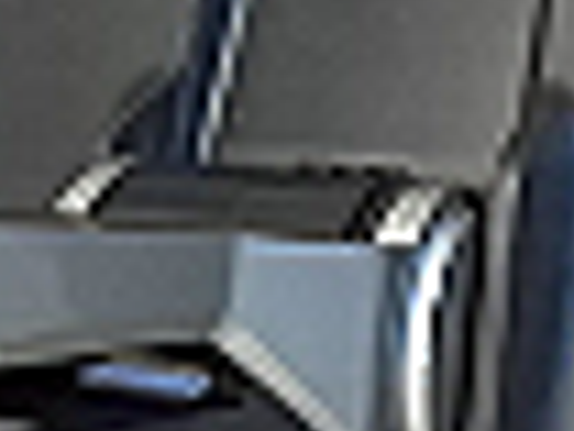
Q: How far back from the lens is the spot at <237, 359>? Report lengths in inches.
A: 12.2 in
Q: How far back from the lens is the spot at <215, 82>? Report lengths in inches.
A: 21.3 in
Q: How far back from the lens is the spot at <557, 314>? Report lengths in inches.
A: 15.4 in
Q: How far back from the lens is the spot at <171, 270>? Report lengths in inches.
A: 10.3 in
Q: How far back from the lens is the spot at <49, 392>? Report lengths in inches.
A: 12.5 in
